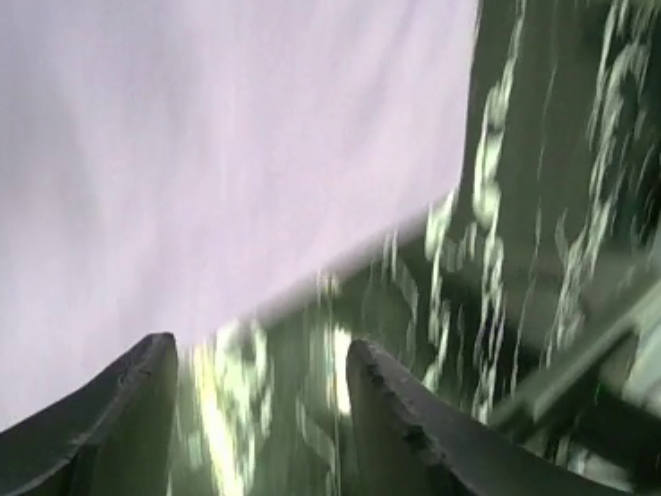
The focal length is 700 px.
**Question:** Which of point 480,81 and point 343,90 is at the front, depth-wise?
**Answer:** point 343,90

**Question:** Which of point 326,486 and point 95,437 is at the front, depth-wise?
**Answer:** point 95,437

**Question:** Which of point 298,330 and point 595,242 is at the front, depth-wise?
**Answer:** point 298,330

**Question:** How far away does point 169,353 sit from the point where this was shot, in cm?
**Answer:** 13.7

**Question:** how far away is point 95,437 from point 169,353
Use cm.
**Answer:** 5.1

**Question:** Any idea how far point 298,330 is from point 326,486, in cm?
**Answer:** 10.9

